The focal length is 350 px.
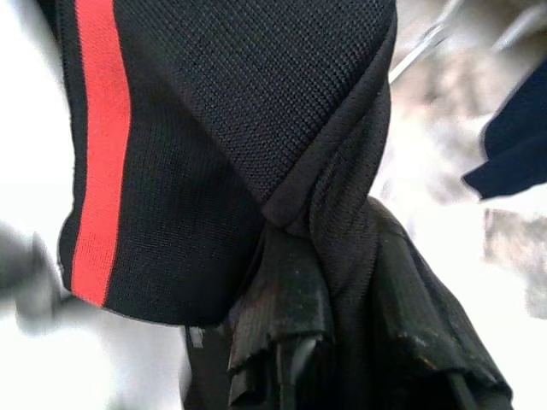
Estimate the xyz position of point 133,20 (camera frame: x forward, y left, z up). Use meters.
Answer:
(0.072, 0.030, 0.038)

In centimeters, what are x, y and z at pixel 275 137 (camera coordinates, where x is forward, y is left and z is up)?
(6.2, 0.0, 1.1)

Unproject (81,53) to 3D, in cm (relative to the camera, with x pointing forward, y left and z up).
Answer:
(8.7, 5.0, 3.8)

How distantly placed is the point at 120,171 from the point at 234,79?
0.046m

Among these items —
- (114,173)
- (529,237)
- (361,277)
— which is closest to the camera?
(361,277)

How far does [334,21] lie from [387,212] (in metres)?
0.037

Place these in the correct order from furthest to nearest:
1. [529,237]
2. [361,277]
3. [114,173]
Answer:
[529,237] > [114,173] > [361,277]

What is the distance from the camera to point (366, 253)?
0.060 meters

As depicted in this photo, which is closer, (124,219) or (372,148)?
(372,148)

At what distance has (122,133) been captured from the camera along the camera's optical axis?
8.9 cm

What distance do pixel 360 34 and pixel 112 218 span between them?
7.6 centimetres

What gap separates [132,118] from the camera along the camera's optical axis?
0.087m

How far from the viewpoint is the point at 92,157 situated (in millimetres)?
93

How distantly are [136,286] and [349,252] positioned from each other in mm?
65

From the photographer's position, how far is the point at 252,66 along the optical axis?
2.46 inches

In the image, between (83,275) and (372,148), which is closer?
(372,148)

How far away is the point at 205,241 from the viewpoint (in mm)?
94

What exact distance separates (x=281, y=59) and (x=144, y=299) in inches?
2.92

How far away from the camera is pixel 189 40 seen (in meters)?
0.066

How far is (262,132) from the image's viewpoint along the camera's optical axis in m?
0.063

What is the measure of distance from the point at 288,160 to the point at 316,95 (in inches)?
0.49

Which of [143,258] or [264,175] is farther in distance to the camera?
[143,258]

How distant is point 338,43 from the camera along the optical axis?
0.061 meters
